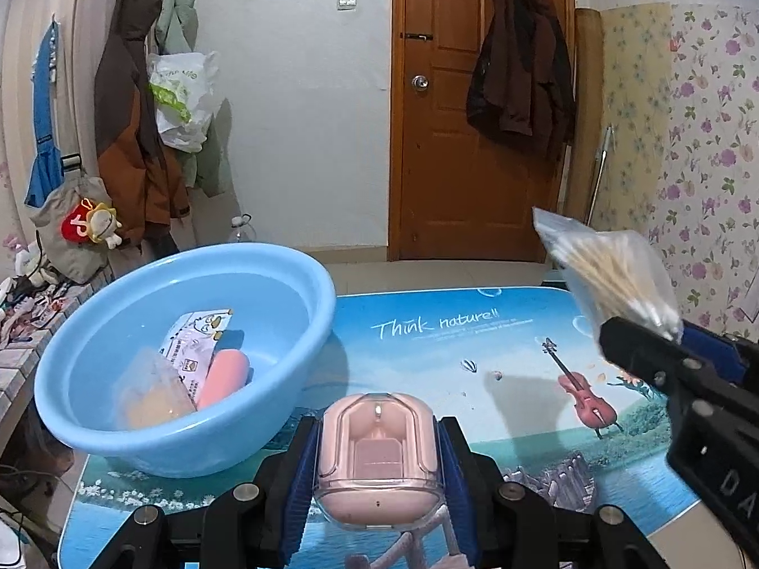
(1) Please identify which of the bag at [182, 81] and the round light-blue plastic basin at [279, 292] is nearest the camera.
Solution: the round light-blue plastic basin
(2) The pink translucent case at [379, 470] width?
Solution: 1.5 inches
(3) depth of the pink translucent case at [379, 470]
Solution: 3.9 inches
